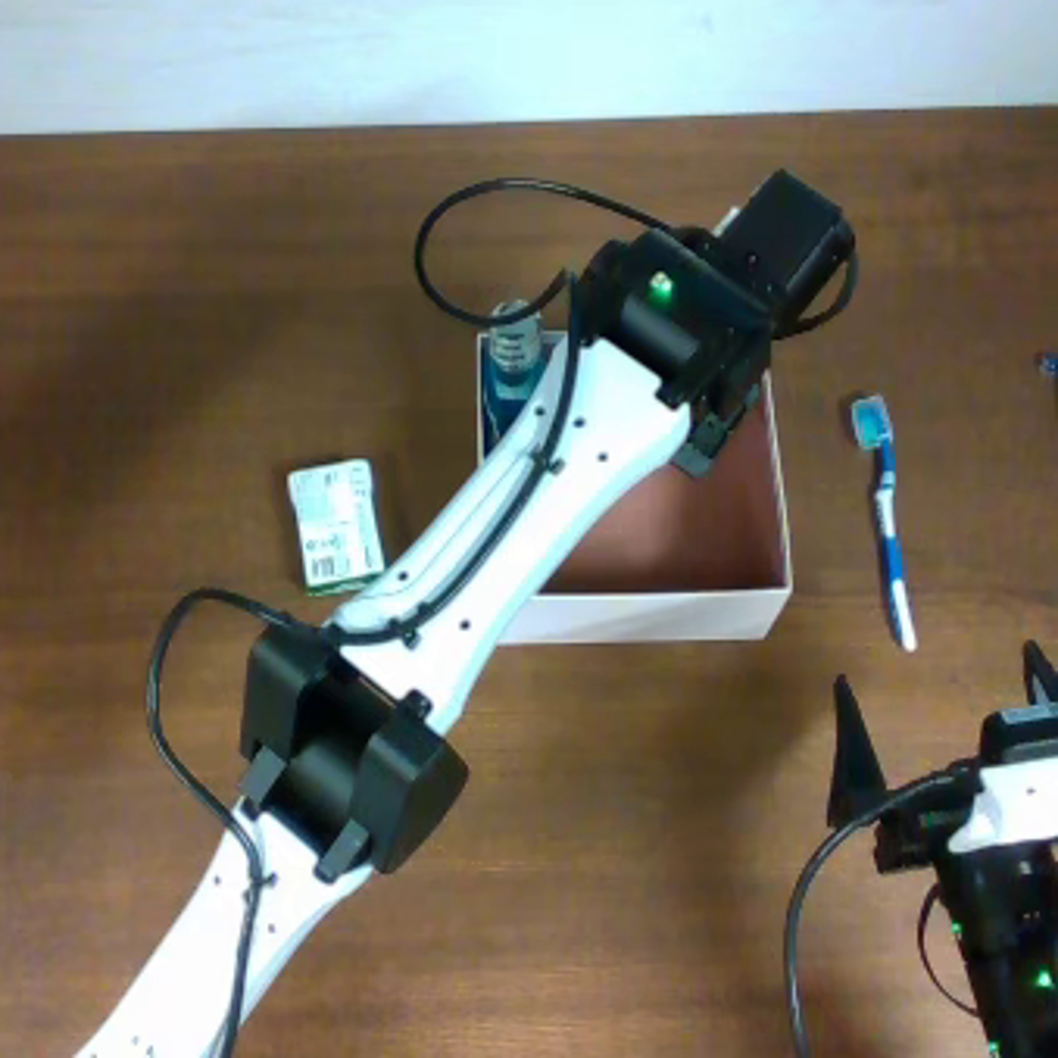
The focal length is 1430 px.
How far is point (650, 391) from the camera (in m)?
0.598
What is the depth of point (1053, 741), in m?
0.763
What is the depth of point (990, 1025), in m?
0.679
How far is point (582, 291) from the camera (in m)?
0.642
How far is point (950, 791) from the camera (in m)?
0.705
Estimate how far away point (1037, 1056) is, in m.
0.653
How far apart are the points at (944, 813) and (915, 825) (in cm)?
1.5
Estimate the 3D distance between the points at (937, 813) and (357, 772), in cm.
29.1
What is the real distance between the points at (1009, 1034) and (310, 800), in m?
0.345
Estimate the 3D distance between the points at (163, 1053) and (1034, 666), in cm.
48.1
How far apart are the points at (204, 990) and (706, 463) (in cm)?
38.1
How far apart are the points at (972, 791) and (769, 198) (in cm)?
30.6
